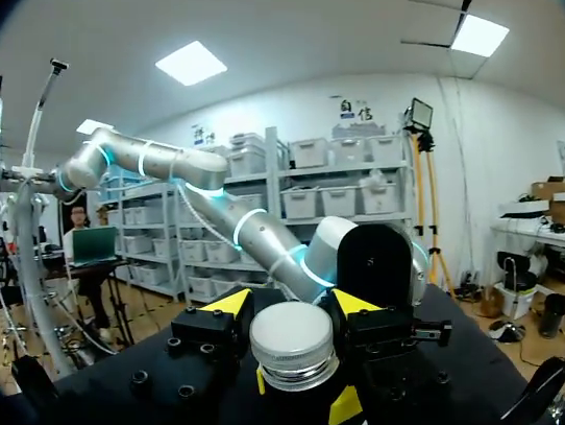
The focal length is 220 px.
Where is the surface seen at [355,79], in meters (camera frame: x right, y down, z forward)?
(0.807, -1.503, 2.057)

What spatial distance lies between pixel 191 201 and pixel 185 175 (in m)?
0.064

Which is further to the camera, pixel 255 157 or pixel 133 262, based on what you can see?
pixel 133 262

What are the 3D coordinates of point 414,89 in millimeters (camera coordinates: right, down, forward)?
(1429, -1377, 1824)

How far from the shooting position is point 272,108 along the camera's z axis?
2.389 meters

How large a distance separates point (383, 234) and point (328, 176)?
1958 mm

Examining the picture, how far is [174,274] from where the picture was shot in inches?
83.33

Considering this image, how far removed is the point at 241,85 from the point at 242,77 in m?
0.141

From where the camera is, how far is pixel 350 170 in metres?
1.751

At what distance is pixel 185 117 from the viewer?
2.844 m

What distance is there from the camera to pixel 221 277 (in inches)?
78.76

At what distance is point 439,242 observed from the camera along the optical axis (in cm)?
174.5

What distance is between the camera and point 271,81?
2.284 m

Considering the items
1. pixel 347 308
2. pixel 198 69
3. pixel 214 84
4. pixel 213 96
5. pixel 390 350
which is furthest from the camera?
pixel 213 96

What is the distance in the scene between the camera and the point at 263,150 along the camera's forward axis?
199.9 cm

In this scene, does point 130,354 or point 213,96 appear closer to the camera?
point 130,354

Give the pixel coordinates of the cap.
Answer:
(292, 344)

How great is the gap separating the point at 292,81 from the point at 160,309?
2.899m
